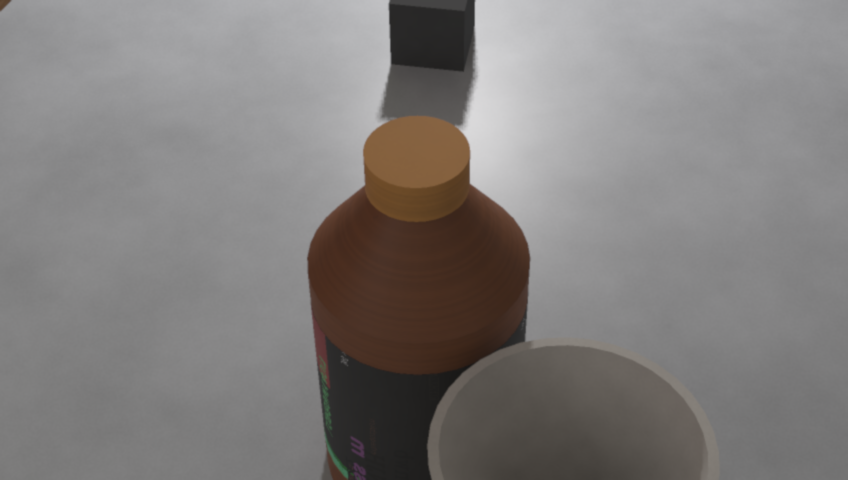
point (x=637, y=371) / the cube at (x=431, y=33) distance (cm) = 26
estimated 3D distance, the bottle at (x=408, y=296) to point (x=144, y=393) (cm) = 16
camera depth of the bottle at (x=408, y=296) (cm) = 38
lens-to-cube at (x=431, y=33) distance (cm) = 61
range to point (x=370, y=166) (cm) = 37
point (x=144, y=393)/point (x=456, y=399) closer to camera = point (x=456, y=399)
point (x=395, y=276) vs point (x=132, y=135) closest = point (x=395, y=276)
